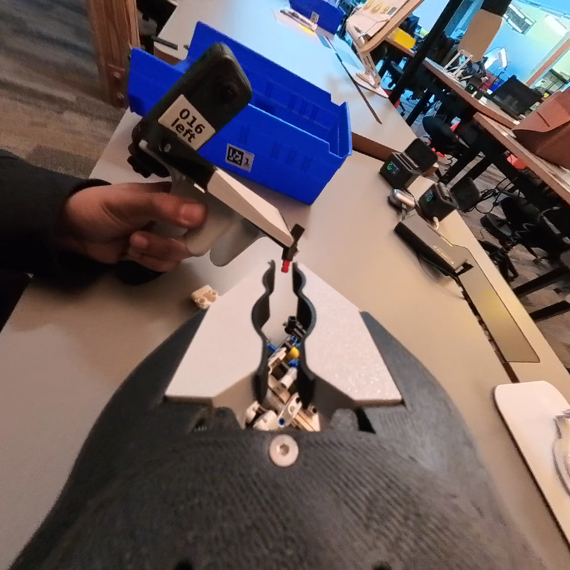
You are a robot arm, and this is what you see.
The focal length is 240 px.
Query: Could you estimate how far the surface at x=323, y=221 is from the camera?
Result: Depth: 15.7 inches.
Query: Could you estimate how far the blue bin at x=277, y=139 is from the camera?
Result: Depth: 12.6 inches.
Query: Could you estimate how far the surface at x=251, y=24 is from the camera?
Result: Depth: 31.2 inches.
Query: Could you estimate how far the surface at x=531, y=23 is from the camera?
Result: Depth: 195.3 inches.
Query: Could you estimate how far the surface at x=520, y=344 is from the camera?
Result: Depth: 16.3 inches.
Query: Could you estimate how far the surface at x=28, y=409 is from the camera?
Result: Depth: 6.3 inches.
